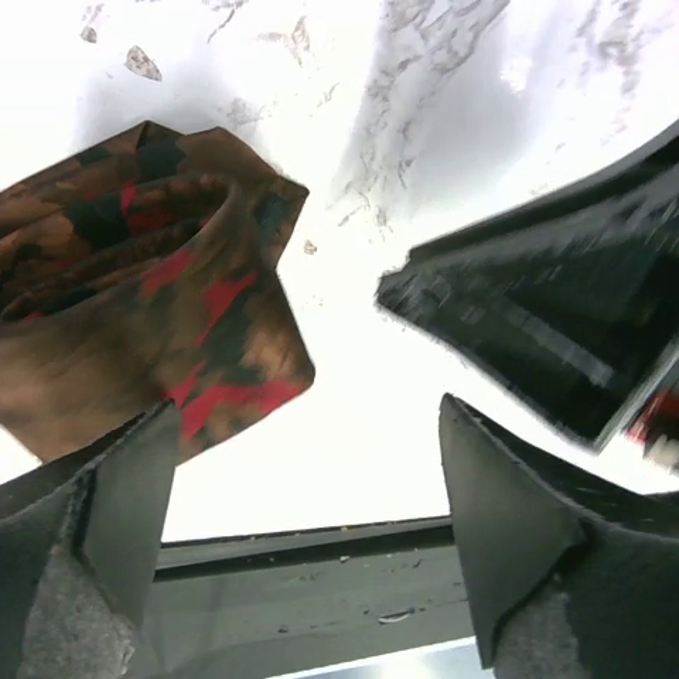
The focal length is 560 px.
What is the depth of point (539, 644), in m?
0.08
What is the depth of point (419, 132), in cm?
19.7
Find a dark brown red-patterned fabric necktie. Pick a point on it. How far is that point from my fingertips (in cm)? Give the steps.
Where the fingertips would meet: pixel (307, 411), depth: about 14.9 cm
Dark brown red-patterned fabric necktie: pixel (99, 265), depth: about 16.3 cm
Ahead = object depth - fingertip depth = 16.3 - 14.9 = 1.4 cm
Right of the fingertips: about -6.1 cm
Down from the fingertips: about -4.1 cm
Distance = sqrt(ahead^2 + right^2 + down^2) = sqrt(1.4^2 + (-6.1)^2 + (-4.1)^2) = 7.5 cm
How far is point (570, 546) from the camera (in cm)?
7.4
